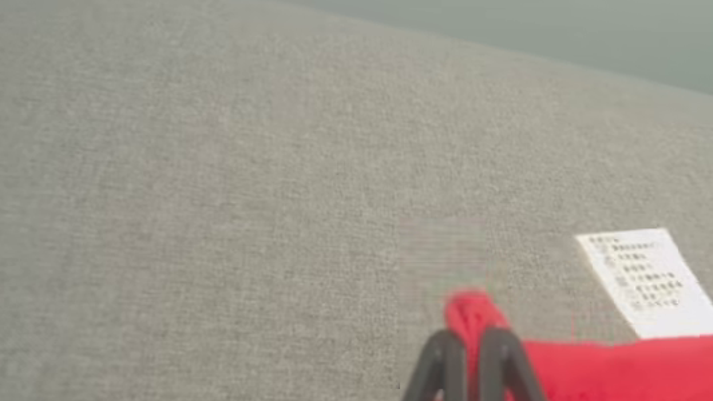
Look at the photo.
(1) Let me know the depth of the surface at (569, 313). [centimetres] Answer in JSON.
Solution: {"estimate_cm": 20.4}
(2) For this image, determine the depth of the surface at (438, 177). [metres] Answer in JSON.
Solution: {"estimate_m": 0.249}
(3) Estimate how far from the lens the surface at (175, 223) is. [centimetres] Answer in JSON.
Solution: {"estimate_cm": 21.1}
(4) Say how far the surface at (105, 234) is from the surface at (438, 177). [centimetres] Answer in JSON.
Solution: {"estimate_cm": 11.2}
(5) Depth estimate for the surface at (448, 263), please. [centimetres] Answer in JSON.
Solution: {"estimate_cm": 21.4}
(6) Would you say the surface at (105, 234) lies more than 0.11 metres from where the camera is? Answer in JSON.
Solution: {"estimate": true}
